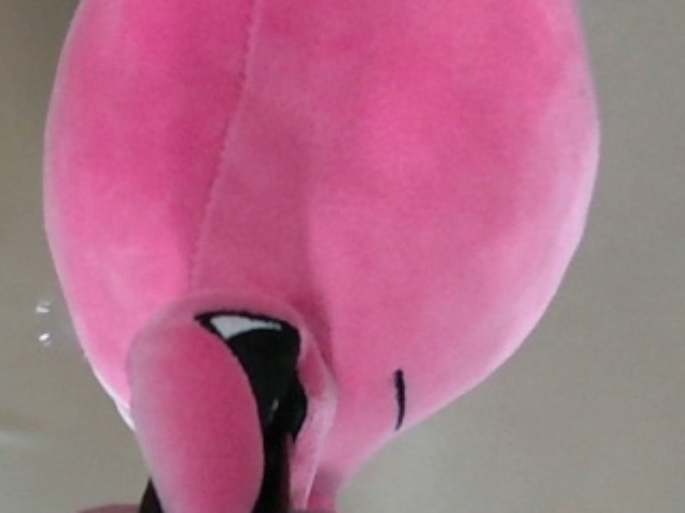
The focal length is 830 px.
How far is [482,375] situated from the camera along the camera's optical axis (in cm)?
17.6

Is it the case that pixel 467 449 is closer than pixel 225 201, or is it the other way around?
pixel 225 201

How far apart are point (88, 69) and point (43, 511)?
1.041 m

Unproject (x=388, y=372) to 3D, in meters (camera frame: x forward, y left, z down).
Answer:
(0.153, -0.008, 0.021)

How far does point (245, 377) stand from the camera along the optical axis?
0.125 meters

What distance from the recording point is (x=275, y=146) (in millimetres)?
148

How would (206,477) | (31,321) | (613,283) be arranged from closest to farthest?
(206,477) < (613,283) < (31,321)

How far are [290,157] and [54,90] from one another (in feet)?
0.185

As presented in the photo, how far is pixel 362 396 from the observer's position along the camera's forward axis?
0.150 metres

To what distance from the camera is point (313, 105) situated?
151 mm

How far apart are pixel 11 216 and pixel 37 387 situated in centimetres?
24.8

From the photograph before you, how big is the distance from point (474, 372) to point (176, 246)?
0.217 ft

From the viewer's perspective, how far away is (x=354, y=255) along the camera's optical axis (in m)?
0.148

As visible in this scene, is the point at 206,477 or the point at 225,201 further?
the point at 225,201

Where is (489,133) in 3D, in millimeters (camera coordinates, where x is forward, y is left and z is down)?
(163, -28, -24)

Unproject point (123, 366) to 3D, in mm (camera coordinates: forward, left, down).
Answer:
(154, 41, 20)

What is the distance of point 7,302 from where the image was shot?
2.607 ft

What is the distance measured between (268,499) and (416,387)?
1.50 inches

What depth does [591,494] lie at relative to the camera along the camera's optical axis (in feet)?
2.757

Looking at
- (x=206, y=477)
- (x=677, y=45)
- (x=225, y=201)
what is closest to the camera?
(x=206, y=477)

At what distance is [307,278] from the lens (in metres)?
0.144

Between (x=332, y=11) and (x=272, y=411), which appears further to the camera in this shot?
(x=332, y=11)

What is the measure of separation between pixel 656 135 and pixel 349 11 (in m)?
0.460
